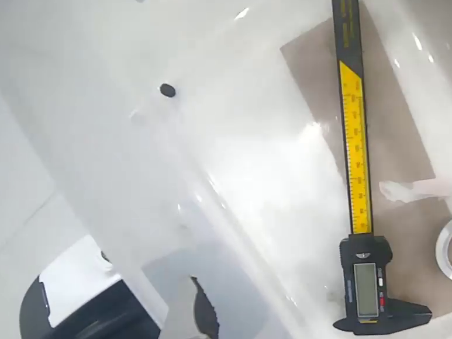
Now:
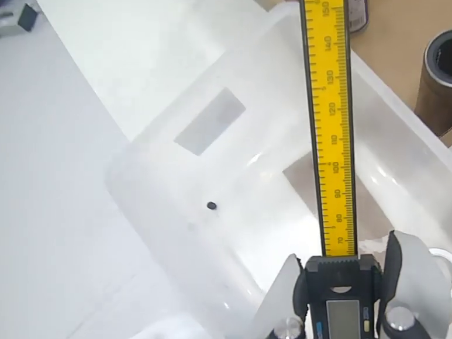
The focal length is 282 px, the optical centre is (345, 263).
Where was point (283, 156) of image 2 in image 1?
[284, 22]
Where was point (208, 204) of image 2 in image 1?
[162, 87]
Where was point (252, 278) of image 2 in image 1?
[226, 207]
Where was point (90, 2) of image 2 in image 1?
out of view
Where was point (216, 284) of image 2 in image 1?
[176, 210]
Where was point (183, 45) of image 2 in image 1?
out of view
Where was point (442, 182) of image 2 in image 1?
out of view
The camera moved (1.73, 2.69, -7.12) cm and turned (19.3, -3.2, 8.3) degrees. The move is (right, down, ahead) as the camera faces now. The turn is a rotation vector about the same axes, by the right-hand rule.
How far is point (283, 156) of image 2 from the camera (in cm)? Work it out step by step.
Match in image 1: (284, 22)
Lens distortion: too large to triangulate
Estimated depth: about 28.4 cm
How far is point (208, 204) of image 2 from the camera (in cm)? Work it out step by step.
Match in image 1: (162, 87)
Lens distortion: too large to triangulate
Estimated depth: about 28.7 cm
